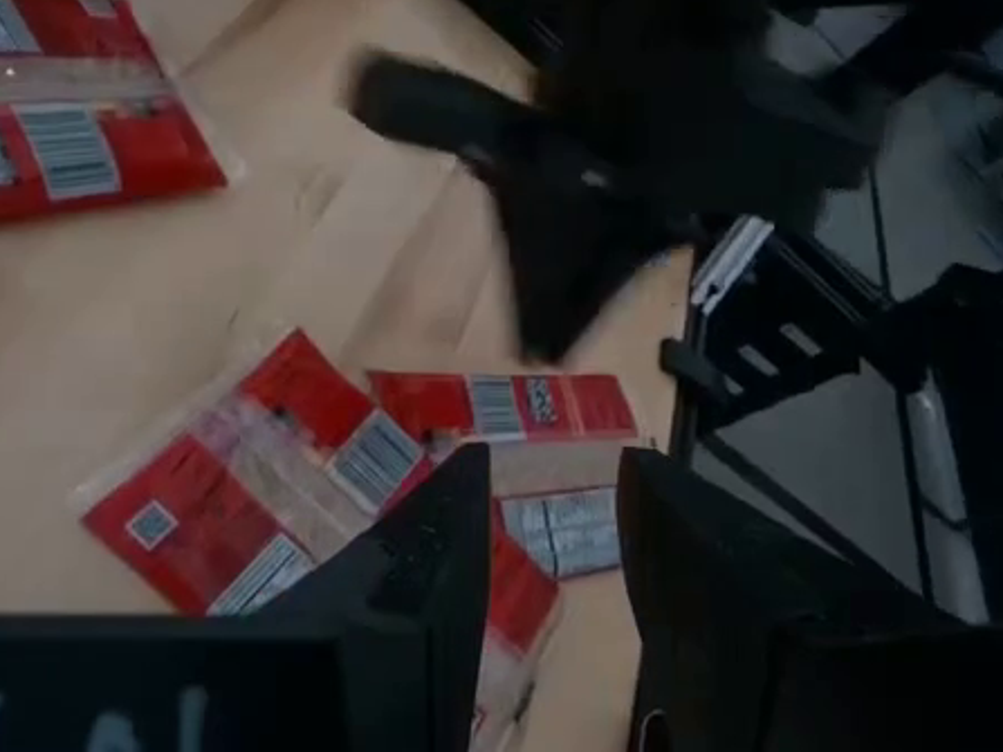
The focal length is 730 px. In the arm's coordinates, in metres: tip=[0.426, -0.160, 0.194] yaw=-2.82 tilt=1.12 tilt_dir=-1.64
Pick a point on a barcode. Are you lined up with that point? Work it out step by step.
Barcode: pixel (59, 126)
Where the gripper would land if lowered straight down: (161, 697)
Gap right in the image ~ -0.098 m
Gap up in the image ~ 0.196 m
Image right, in the arm's axes = (cos(yaw), sin(yaw)) = (cos(-2.82), sin(-2.82)) = (-0.949, -0.316)
Image up, in the arm's axes = (-sin(yaw), cos(yaw)) = (0.316, -0.949)
Move = gap right * image right + gap up * image up = -0.098 * (-0.949, -0.316) + 0.196 * (0.316, -0.949) = (0.155, -0.155) m
Goal = tip + move = (0.426, -0.160) + (0.155, -0.155) = (0.581, -0.315) m
Length of the move = sqrt(0.155**2 + (-0.155)**2) = 0.219 m
Lined up (within 0.02 m)? 0.219 >= 0.02, so no
